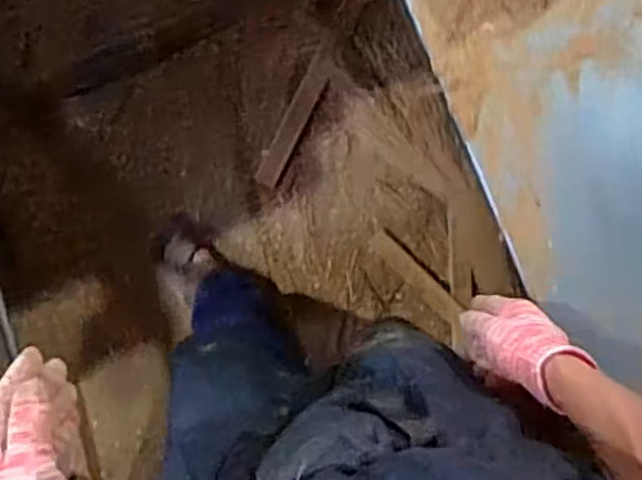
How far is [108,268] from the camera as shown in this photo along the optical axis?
139.4 cm

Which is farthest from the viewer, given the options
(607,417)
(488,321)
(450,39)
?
(450,39)

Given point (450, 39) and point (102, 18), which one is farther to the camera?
point (102, 18)

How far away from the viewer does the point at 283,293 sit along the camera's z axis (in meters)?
1.427

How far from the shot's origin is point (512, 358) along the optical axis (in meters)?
0.680

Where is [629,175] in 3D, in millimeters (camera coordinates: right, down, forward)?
(336, -71, 811)

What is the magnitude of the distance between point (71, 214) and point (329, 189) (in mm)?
477

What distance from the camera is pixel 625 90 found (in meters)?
0.808

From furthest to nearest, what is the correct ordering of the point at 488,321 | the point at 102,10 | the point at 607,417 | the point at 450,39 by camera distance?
the point at 102,10 > the point at 450,39 > the point at 488,321 > the point at 607,417

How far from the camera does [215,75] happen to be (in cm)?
138.8

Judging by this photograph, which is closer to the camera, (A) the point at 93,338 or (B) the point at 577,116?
(B) the point at 577,116

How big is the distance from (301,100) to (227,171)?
0.190 metres

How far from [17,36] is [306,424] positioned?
0.980m

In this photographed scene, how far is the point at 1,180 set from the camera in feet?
4.480

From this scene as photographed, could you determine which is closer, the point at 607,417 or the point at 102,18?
the point at 607,417

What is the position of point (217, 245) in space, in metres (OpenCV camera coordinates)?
(-0.193, 0.010, 1.408)

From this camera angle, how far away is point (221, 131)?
140.0 centimetres

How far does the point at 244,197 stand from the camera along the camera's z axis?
1.414 meters

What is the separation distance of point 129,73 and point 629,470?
1.117 metres

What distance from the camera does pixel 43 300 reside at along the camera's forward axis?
1.383m

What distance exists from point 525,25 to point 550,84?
0.068m

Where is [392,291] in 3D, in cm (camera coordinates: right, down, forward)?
(13.5, 9.8, 142.3)

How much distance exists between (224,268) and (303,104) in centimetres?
33.9
